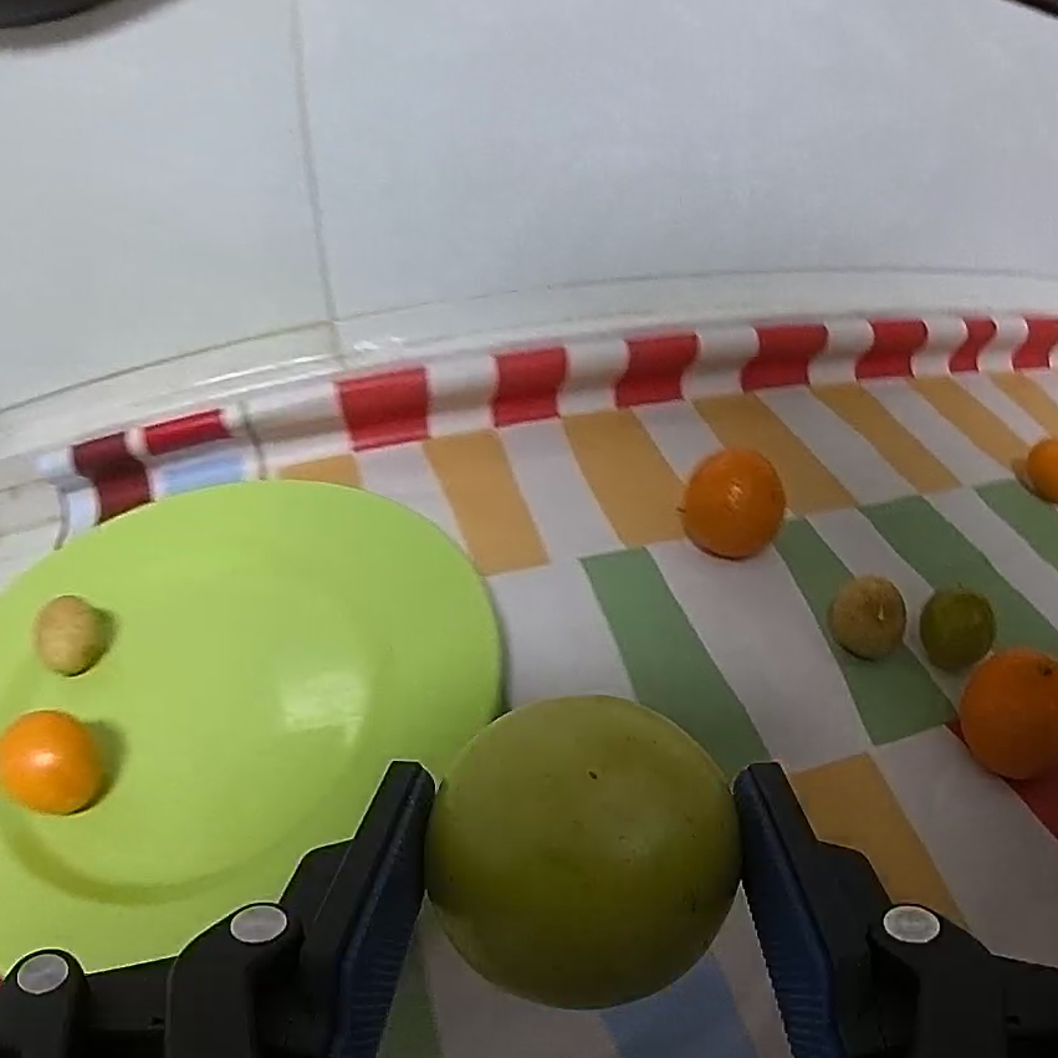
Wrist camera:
Operator: Counting the large green fruit @ x=581, y=837 and the orange fruit @ x=1023, y=703, how many lie further right in the image than the orange fruit @ x=1023, y=703: one or none?
Robot: none
Operator: Answer false or true: the large green fruit @ x=581, y=837 is to the right of the orange fruit @ x=1023, y=703.
Robot: false
Operator: If a lamp at the camera lit two equally pale objects, which would get less light, the orange fruit @ x=1023, y=703 or the large green fruit @ x=581, y=837?
Robot: the orange fruit
Operator: If a ripple spread out evenly in all directions from the camera, which object would it pass first, the orange fruit @ x=1023, y=703 or the large green fruit @ x=581, y=837?
Robot: the large green fruit
